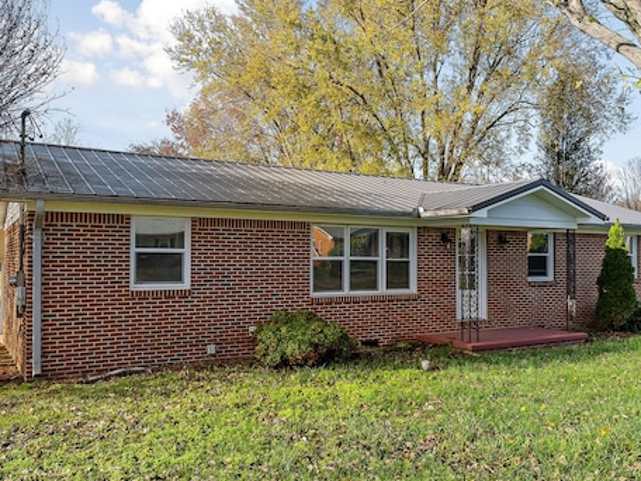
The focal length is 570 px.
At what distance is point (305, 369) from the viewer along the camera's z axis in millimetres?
8982

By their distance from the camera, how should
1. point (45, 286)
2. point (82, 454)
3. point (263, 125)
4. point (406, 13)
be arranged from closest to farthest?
1. point (82, 454)
2. point (45, 286)
3. point (406, 13)
4. point (263, 125)

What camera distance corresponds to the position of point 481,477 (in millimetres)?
4722

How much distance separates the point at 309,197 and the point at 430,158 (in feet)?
46.3

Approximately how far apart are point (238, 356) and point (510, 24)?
58.4 ft

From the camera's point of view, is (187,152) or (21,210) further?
(187,152)

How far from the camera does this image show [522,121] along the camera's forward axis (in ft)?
77.9

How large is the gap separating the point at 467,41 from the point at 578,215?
12457 mm

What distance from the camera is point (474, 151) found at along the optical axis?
77.9ft

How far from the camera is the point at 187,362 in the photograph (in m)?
9.58

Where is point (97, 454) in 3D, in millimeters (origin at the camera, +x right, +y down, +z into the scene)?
(-2035, 1964, 5388)

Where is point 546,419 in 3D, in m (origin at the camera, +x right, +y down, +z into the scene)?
(2.48, 1.96, 6.18)

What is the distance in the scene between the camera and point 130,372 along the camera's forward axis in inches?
354

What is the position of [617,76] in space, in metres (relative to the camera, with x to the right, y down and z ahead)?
(3.27, -1.80, 6.14)

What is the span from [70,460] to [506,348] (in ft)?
26.8

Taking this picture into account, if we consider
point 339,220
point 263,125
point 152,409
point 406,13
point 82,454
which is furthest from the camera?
point 263,125

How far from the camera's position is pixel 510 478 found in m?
4.69

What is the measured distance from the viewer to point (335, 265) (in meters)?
11.2

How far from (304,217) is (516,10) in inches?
583

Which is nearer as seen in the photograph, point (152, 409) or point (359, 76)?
point (152, 409)

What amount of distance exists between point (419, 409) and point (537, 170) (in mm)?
24088

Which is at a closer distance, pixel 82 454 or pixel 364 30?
pixel 82 454

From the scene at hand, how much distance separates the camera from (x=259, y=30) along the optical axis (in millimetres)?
23687
